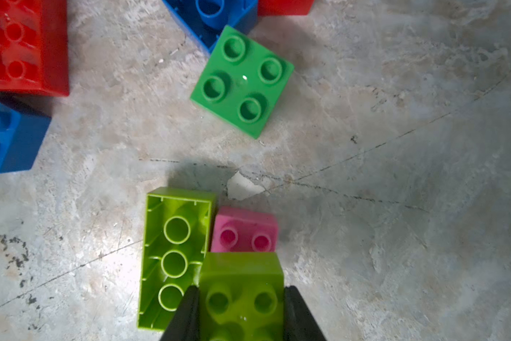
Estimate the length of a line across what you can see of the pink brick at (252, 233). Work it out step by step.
Real size ~ 3.2 cm
Edge pixels: (213, 228), (277, 237)
Apparent size = sqrt((277 - 213)**2 + (237 - 228)**2) = 65 px
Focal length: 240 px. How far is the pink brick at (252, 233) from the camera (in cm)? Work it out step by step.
Distance from the camera = focal length * real size / apparent size = 240 * 3.2 / 65 = 11.8 cm
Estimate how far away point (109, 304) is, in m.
0.144
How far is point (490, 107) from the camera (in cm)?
13.6
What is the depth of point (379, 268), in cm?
14.2
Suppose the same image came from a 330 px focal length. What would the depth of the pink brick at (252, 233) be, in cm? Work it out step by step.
Distance from the camera = focal length * real size / apparent size = 330 * 3.2 / 65 = 16.2 cm
